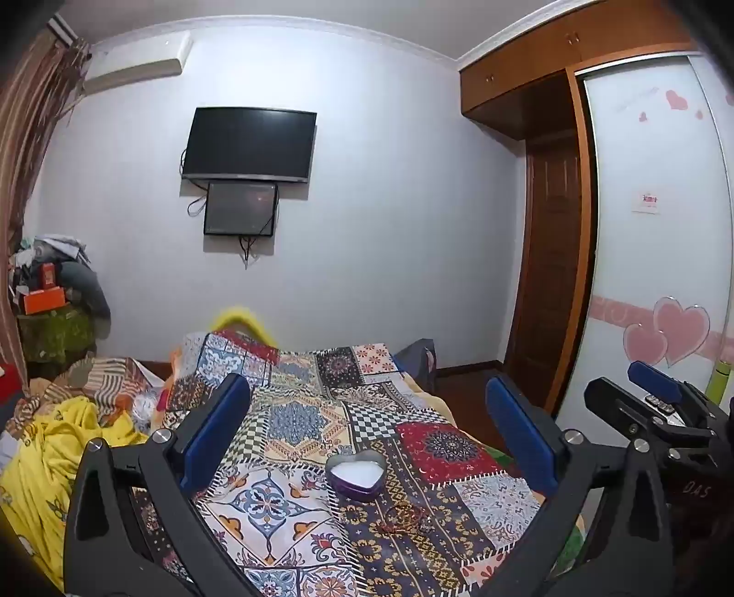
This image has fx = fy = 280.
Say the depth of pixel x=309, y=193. 1.52 m
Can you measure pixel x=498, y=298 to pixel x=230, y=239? 2.01 m
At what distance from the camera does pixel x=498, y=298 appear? 2.16 m
